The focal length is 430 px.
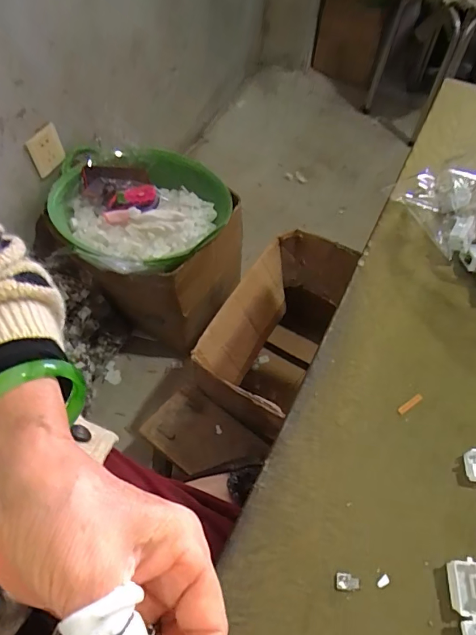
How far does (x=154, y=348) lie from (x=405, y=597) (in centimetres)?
97.9

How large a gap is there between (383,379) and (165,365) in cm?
84.9

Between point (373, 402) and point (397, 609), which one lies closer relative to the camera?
point (397, 609)

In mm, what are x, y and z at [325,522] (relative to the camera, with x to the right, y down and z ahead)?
(53, 123, 257)

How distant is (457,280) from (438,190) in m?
0.092

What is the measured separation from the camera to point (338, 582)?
0.239m

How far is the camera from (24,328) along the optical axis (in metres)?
0.273

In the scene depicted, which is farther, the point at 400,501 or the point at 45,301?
the point at 45,301

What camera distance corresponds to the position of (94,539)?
0.550ft

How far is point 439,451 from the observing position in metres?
0.284

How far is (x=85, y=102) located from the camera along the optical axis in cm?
98.7

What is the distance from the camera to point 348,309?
1.138 ft

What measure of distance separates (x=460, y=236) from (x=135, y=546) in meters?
0.333

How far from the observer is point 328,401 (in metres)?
0.302

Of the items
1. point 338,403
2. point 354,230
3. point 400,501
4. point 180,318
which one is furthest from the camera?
point 354,230

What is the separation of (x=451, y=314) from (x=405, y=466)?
136 millimetres

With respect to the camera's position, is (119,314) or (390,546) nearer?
(390,546)

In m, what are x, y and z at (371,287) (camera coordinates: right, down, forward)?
(0.111, -0.025, 0.358)

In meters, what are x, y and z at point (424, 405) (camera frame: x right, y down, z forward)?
(0.131, 0.062, 0.301)

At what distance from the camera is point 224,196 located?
0.982 m

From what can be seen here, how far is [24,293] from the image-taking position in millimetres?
293

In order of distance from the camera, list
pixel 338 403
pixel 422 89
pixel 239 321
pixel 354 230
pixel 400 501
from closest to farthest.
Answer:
pixel 400 501
pixel 338 403
pixel 239 321
pixel 354 230
pixel 422 89

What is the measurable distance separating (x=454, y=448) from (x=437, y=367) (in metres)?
0.060
